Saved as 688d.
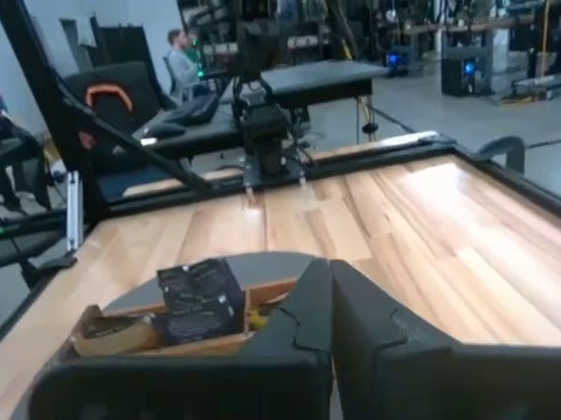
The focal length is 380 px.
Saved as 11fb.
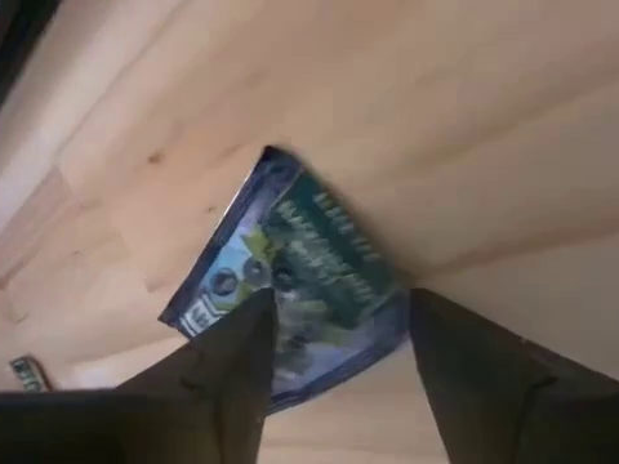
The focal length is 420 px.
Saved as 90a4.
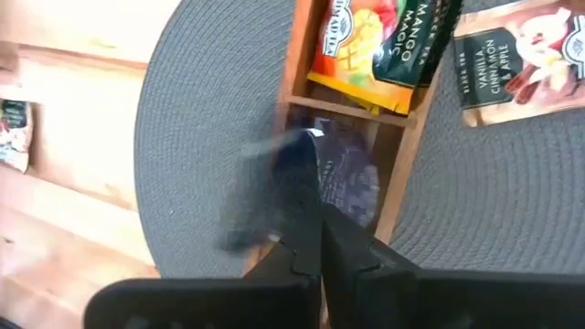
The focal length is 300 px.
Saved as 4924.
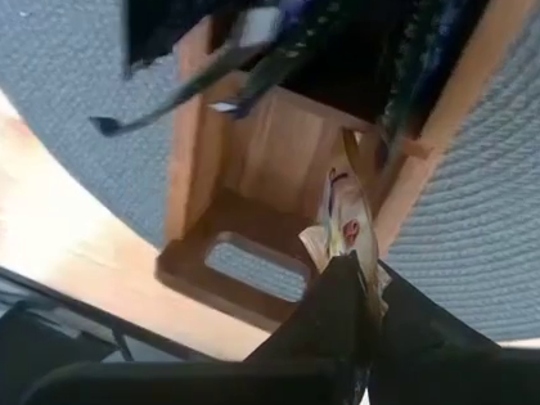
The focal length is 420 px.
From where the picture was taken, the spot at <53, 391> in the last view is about 1.4 inches away.
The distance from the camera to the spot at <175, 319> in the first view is 12.8 inches.
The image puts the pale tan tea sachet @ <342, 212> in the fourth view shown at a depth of 4.4 inches.
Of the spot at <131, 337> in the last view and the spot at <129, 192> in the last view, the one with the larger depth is the spot at <131, 337> in the last view.
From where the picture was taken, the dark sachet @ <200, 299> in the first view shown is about 13.2 inches away.
